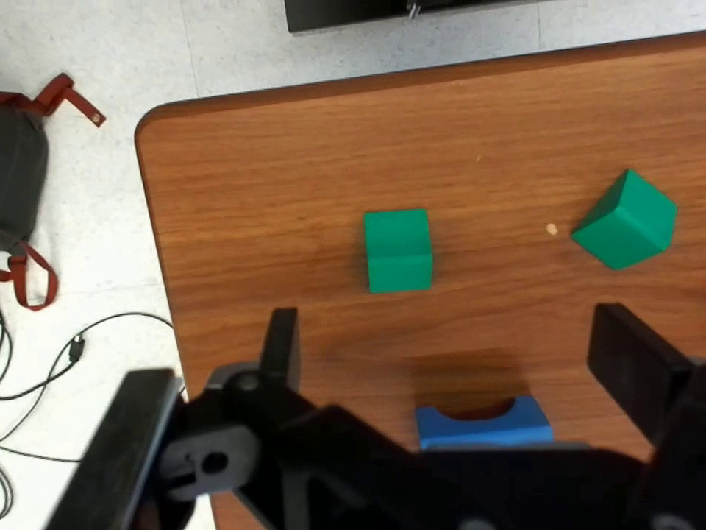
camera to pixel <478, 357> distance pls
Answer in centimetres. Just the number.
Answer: 27.7
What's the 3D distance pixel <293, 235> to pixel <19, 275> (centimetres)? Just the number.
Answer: 101.2
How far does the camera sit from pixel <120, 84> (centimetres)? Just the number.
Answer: 95.7
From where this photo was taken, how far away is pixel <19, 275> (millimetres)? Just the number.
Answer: 1061
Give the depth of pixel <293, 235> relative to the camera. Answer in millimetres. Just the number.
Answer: 265
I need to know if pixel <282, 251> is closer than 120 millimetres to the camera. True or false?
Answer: false
